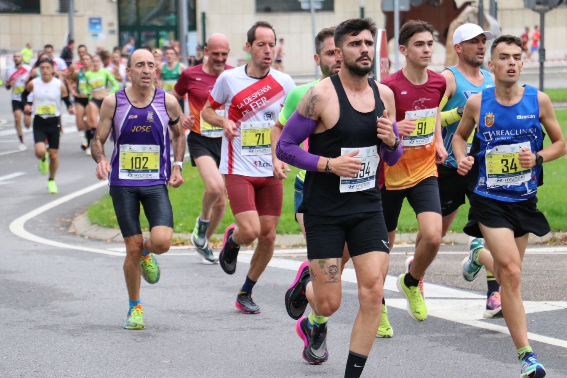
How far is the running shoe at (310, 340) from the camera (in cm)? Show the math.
Opposite edges: (307, 317), (309, 363)
Real span across the view ≈ 30.0 cm
Apparent span = √((309 - 307)² + (363 - 317)²) = 46 px
Focal length ≈ 1730 px
Depth = focal length × real span / apparent span = 1730 × 30.0 / 46 = 1128.3 cm
